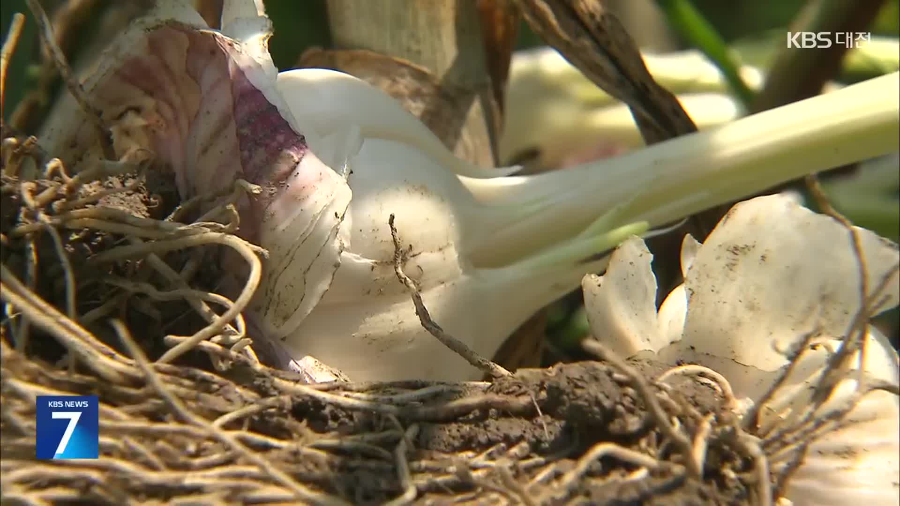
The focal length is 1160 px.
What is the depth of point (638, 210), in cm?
14.6
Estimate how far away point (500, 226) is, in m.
0.142
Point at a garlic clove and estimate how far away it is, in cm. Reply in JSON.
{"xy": [366, 114], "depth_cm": 13.3}
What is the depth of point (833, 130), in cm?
14.4
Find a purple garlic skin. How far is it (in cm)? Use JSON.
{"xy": [215, 149], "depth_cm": 12.4}
